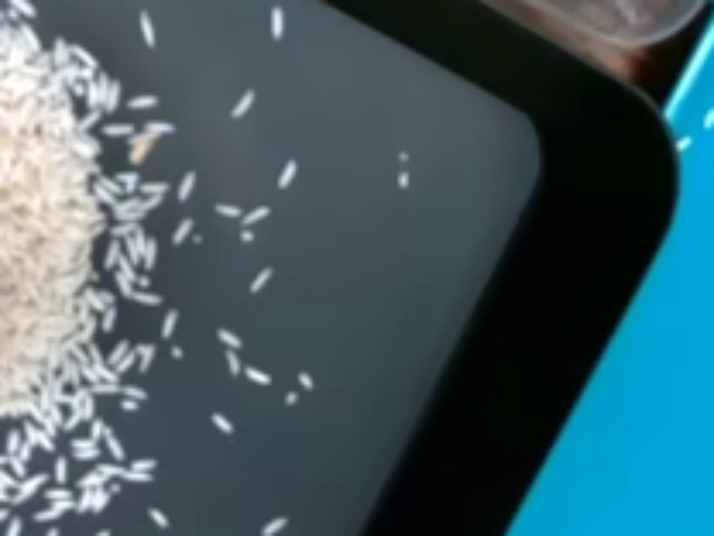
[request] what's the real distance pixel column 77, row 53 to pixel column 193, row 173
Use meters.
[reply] Around 0.035 m, point to point.
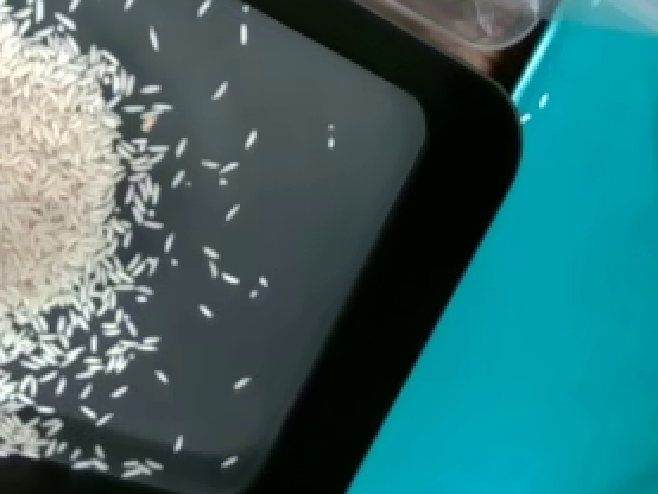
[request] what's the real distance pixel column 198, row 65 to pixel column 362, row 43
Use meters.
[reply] Around 0.052 m, point to point.
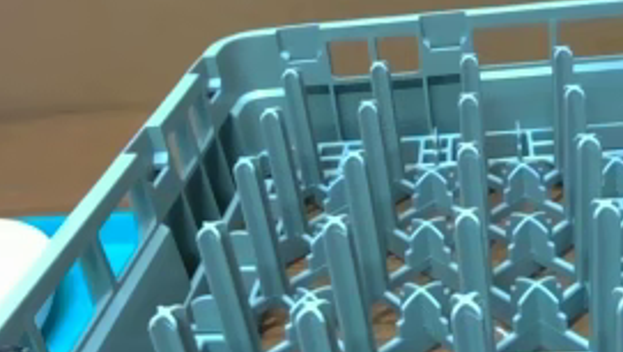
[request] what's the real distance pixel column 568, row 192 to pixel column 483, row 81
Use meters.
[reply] Around 0.105 m, point to point.
